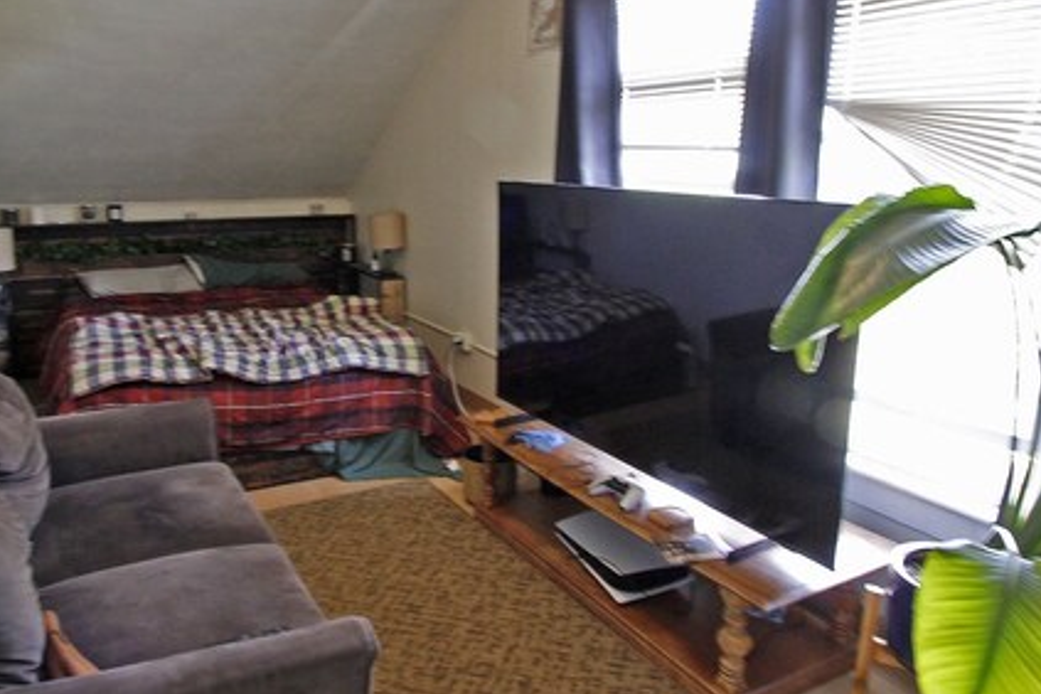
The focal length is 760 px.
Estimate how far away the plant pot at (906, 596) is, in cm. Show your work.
Edge pixels: (932, 542), (903, 666)
True size ≈ 30.3 cm
Size in pixels = √((932 − 903)² + (666 − 542)²) = 127 px
Distance from the camera = focal length × true size ÷ size in pixels = 760 × 30.3 ÷ 127 = 181.3 cm
